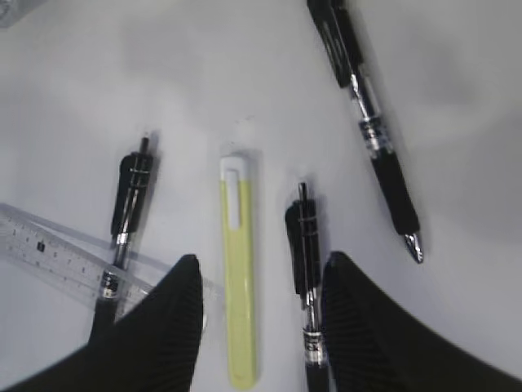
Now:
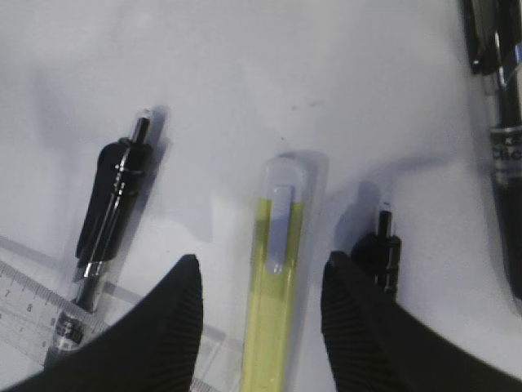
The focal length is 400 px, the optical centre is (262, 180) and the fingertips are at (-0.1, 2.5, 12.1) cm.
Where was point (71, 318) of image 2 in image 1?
[109, 274]
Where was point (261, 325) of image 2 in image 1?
[232, 270]
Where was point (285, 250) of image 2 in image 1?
[239, 214]
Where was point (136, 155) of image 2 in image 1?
[143, 161]
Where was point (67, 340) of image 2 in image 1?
[108, 290]
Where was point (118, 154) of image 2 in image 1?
[132, 162]
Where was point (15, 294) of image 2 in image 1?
[74, 261]
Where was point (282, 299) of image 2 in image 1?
[243, 248]
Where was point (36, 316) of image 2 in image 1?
[87, 275]
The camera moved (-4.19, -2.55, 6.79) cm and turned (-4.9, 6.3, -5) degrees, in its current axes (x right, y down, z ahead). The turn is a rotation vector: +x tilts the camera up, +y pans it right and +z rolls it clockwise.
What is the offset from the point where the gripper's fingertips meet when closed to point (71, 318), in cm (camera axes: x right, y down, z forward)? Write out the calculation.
Match in image 1: (109, 274)
Lens distortion: small
Corrected for the turn = (109, 274) rotated by (4.9, -6.3, 5) degrees = (52, 226)
Shift in y = 226 - 318 = -92 px
Pixels from centre = 226 - 180 = 46 px
Depth = (focal length · move down - pixels from centre · move ahead) / shift = (400 · (-2.55) - 46 · 6.79) / (-92) = (-1020 - 312.34) / (-92) = -1332.34 / (-92) = 14.5 cm
Right of the camera = (x - centre x) · depth / focal length = (71 - 262) · 14.5 / 400 = -6.9 cm
Down from the camera = (y - centre y) · depth / focal length = (318 - 180) · 14.5 / 400 = 5.0 cm
From the fingertips = (right, down, depth) - fingertips = (-6.9, 5.0, 14.5) - (-0.1, 2.5, 12.1) = (-6.8, 2.5, 2.4) cm
Is that point where the fingertips would close? no
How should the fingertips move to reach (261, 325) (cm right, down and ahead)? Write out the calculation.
Match in image 1: (232, 270)
Lens distortion: small
Corrected for the turn = (232, 270) rotated by (4.9, -6.3, 5) degrees = (182, 231)
Shift in y = 231 - 325 = -94 px
Pixels from centre = 231 - 180 = 51 px
Depth = (focal length · move down - pixels from centre · move ahead) / shift = (400 · (-2.55) - 51 · 6.79) / (-94) = (-1020 - 346.29) / (-94) = -1366.29 / (-94) = 14.5 cm
Right of the camera = (x - centre x) · depth / focal length = (261 - 262) · 14.5 / 400 = 0.0 cm
Down from the camera = (y - centre y) · depth / focal length = (325 - 180) · 14.5 / 400 = 5.3 cm
From the fingertips = (right, down, depth) - fingertips = (0.0, 5.3, 14.5) - (-0.1, 2.5, 12.1) = (0.1, 2.8, 2.4) cm
Is that point where the fingertips would close? no
